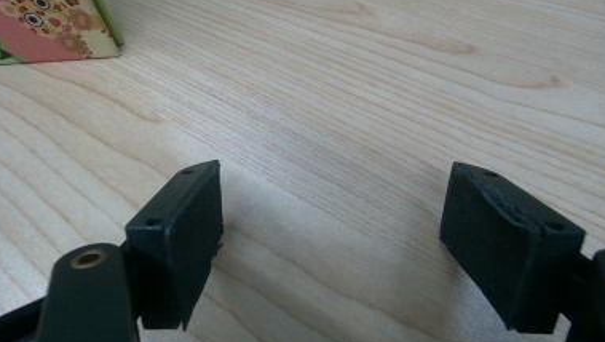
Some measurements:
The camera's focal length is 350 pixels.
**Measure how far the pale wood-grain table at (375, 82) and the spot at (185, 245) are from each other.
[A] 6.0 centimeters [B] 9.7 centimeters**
[B]

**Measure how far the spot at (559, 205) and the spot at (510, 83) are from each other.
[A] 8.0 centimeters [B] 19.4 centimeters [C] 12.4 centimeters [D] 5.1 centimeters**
[D]

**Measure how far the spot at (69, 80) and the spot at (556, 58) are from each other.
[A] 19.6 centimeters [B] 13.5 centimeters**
[A]

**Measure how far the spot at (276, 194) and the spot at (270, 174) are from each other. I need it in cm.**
0.7 centimeters

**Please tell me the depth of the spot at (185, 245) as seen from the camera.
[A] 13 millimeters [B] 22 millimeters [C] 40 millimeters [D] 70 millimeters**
[D]

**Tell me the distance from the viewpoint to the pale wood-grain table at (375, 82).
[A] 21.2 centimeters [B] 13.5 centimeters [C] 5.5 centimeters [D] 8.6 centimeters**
[B]

